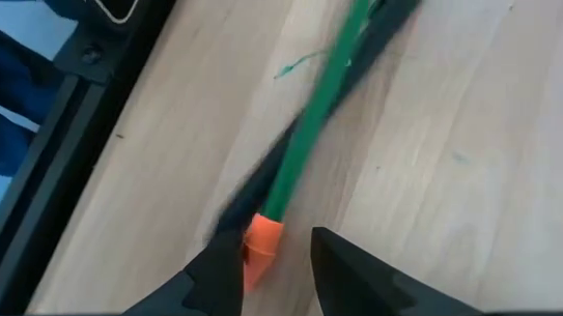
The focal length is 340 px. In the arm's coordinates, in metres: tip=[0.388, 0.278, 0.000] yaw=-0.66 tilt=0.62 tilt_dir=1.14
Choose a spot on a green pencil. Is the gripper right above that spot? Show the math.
Green pencil: at (319, 104)
Spot straight below the gripper: (284, 241)
Offset right in the image ≈ 0.013 m
Offset up in the image ≈ 0.047 m
Image right, in the arm's axes = (cos(yaw), sin(yaw)) = (cos(-0.66), sin(-0.66)) = (0.790, -0.613)
Image up, in the arm's axes = (-sin(yaw), cos(yaw)) = (0.613, 0.790)
Move = offset right × image right + offset up × image up = 0.013 × (0.790, -0.613) + 0.047 × (0.613, 0.790) = (0.039, 0.029) m
Target = tip + move = (0.388, 0.278) + (0.039, 0.029) = (0.427, 0.307) m
Distance to move = √(0.039² + 0.029²) = 0.049 m
Lined up (within 0.02 m)? 0.049 ≥ 0.02, so no
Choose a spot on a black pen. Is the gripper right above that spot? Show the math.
Black pen: at (262, 176)
Spot straight below the gripper: (284, 241)
Offset right in the image ≈ -0.007 m
Offset up in the image ≈ 0.021 m
Image right, in the arm's axes = (cos(yaw), sin(yaw)) = (cos(-0.66), sin(-0.66)) = (0.790, -0.613)
Image up, in the arm's axes = (-sin(yaw), cos(yaw)) = (0.613, 0.790)
Move = offset right × image right + offset up × image up = -0.007 × (0.790, -0.613) + 0.021 × (0.613, 0.790) = (0.007, 0.021) m
Target = tip + move = (0.388, 0.278) + (0.007, 0.021) = (0.395, 0.299) m
Distance to move = √(0.007² + 0.021²) = 0.022 m
Lined up (within 0.02 m)? 0.022 ≥ 0.02, so no
